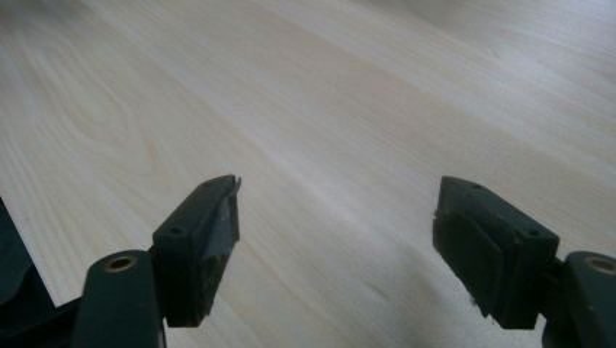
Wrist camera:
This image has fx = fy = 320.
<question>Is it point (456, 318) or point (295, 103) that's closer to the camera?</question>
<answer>point (456, 318)</answer>
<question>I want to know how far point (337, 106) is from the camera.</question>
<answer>16.9 centimetres</answer>
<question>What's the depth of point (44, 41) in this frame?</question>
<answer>23.3 centimetres</answer>
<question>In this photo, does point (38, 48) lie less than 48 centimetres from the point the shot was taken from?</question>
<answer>yes</answer>
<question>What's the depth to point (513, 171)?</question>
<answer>14.0 centimetres</answer>
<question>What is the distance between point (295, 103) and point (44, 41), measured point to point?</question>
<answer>20.8 centimetres</answer>
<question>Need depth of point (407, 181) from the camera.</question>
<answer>14.4 centimetres</answer>
